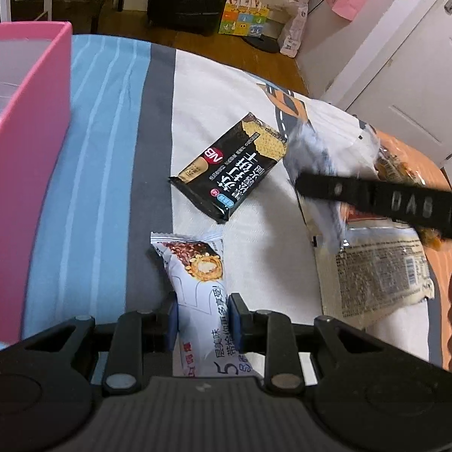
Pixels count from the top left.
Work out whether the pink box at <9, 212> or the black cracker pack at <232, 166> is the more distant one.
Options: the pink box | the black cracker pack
the black cracker pack
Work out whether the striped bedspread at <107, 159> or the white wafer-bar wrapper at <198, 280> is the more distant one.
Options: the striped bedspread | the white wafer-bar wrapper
the striped bedspread
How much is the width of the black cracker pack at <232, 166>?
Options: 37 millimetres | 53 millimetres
53 millimetres
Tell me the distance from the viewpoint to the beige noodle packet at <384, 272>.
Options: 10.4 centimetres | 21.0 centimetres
21.0 centimetres
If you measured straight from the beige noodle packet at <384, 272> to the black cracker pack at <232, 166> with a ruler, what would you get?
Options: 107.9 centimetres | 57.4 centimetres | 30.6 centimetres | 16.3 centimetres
16.3 centimetres
